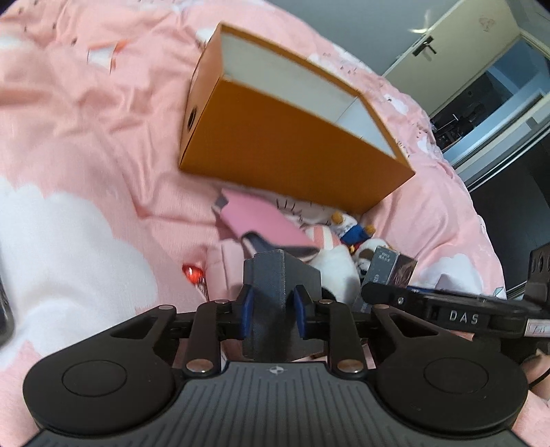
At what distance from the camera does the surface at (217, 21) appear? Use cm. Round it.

37 centimetres.

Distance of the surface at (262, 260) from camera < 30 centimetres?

Yes.

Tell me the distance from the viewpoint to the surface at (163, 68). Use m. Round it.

0.28 metres.

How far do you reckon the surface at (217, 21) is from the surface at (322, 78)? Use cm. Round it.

25 centimetres.

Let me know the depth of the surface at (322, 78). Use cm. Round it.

37 centimetres.

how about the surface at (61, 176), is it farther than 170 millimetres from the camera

No.

